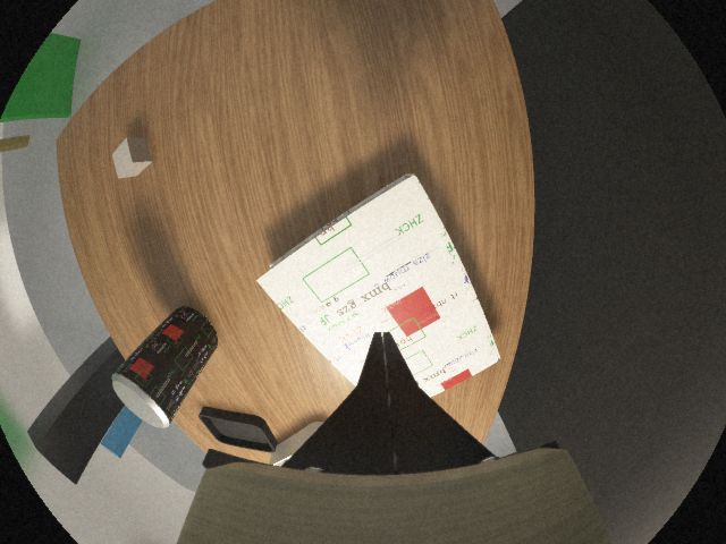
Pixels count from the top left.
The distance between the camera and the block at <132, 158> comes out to 132 millimeters.
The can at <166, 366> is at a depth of 148 millimeters.
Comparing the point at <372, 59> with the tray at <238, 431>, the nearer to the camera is the point at <372, 59>.
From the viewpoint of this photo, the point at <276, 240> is 197 millimeters away.
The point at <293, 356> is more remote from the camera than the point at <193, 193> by 70 millimeters.
